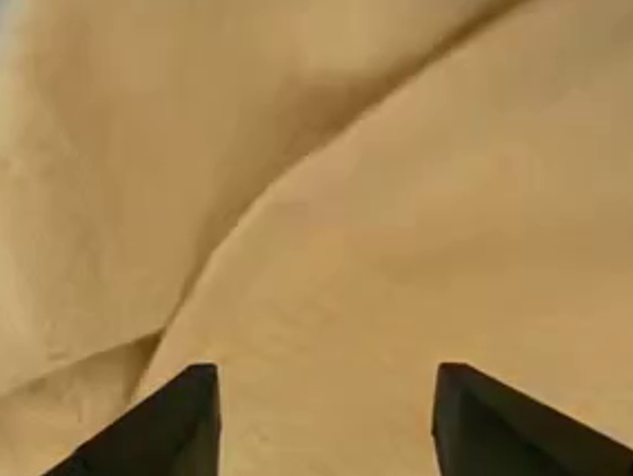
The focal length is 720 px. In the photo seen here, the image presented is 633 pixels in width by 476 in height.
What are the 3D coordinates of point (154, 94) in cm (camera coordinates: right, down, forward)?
(-5.2, -4.6, 22.8)

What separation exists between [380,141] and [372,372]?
7.2 cm

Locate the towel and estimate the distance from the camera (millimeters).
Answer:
(416,139), 224 millimeters

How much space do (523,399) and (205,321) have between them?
152mm

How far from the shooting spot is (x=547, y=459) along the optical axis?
0.240 ft

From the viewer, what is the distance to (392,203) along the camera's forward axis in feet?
0.746

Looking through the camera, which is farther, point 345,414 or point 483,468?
point 345,414

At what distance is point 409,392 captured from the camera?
226 millimetres

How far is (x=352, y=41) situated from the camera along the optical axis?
0.231 m

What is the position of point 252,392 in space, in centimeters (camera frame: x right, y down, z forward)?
(-2.1, 5.0, 22.7)

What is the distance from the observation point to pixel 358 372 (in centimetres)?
22.8

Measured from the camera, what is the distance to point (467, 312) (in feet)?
0.745

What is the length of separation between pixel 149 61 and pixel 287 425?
4.86 inches

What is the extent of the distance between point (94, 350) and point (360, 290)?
0.088 metres

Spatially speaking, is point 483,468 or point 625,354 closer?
point 483,468

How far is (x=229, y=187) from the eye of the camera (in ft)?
0.768

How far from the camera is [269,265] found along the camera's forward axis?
9.10 inches
